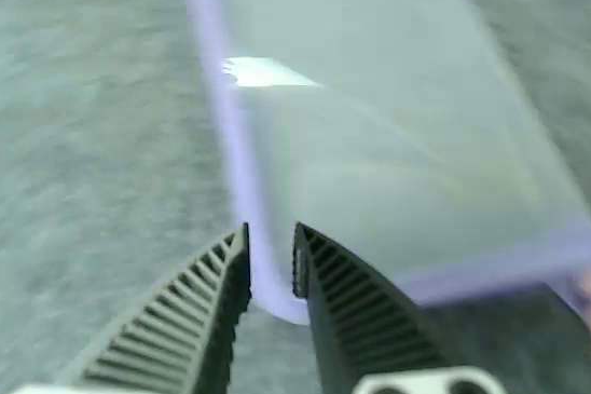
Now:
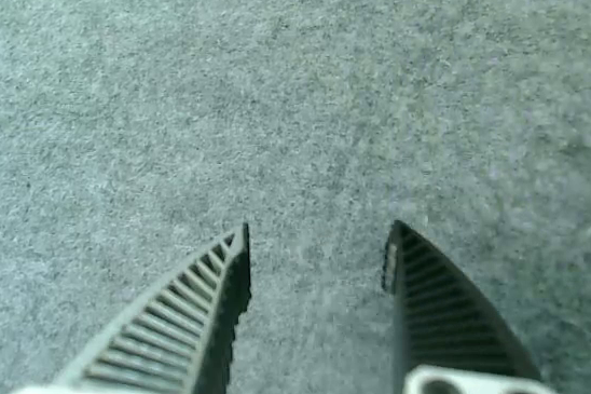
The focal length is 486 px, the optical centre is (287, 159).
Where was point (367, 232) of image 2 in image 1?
hidden
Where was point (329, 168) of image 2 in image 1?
[175, 210]
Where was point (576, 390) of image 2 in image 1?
hidden
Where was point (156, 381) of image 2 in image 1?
on the gripper
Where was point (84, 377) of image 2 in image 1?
on the gripper
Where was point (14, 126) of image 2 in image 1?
out of view
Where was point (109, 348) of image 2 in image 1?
on the gripper
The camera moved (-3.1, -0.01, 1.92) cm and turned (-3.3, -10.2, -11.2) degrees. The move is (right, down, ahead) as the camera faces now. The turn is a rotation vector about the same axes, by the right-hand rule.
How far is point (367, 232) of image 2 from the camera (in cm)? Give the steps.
In image 1: hidden, so can't triangulate
Depth by eye ≈ 19.2 cm
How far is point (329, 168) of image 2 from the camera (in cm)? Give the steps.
In image 1: (175, 210)
Lens distortion: small
With the camera's turn undone = (175, 210) rotated by (3.3, 10.2, 11.2) degrees = (258, 167)
Shift in x = 258 - 329 = -71 px
Pixels from centre = 258 - 287 = -29 px
Depth = (focal length × move right - pixels from centre × move ahead) / shift = (486 × (-3.1) - (-29) × 1.92) / (-71) = (-1506.6 - (-55.68)) / (-71) = -1450.92 / (-71) = 20.4 cm
